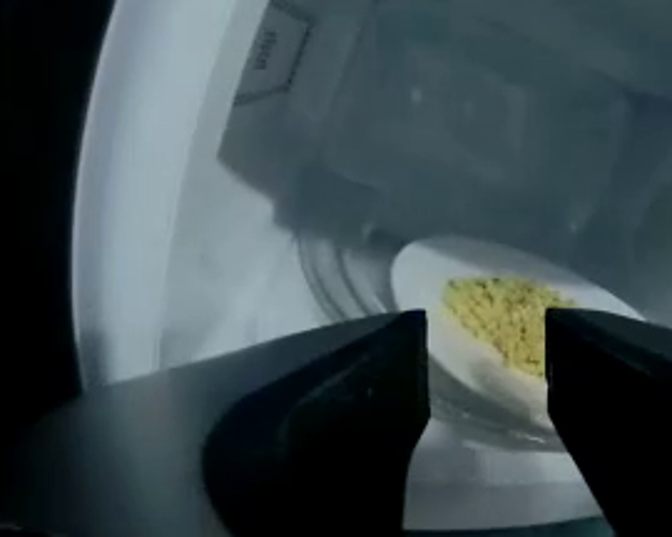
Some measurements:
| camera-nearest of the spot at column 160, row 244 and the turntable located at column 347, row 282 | spot at column 160, row 244 |
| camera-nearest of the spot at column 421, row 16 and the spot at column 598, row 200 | spot at column 421, row 16 |
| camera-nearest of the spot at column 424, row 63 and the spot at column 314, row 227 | spot at column 314, row 227 |
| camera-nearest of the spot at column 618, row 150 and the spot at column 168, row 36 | spot at column 168, row 36 |
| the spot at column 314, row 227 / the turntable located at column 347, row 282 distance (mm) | 50 |
